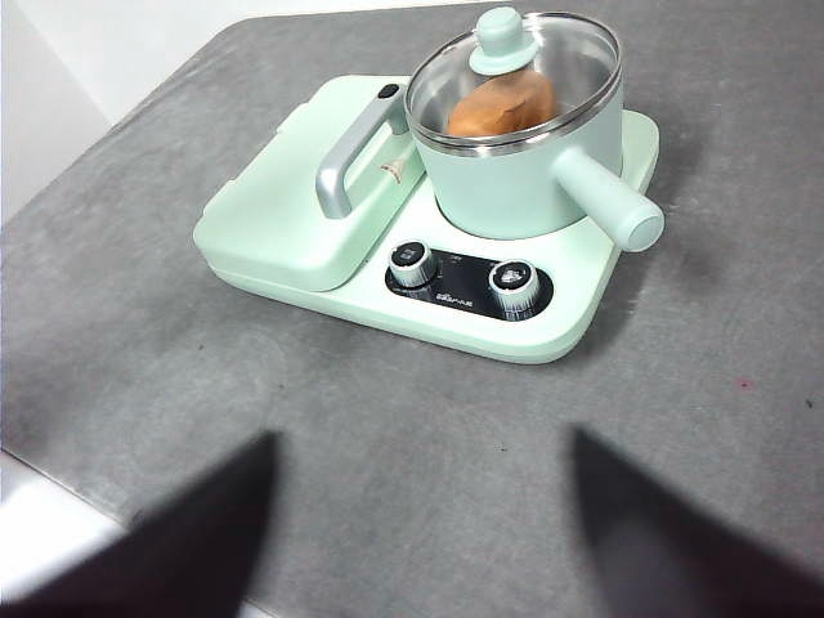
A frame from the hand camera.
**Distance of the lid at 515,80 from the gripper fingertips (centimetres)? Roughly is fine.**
I'd put it at 36 centimetres.

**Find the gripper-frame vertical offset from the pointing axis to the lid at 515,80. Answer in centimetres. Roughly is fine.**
Shift 7 centimetres up.

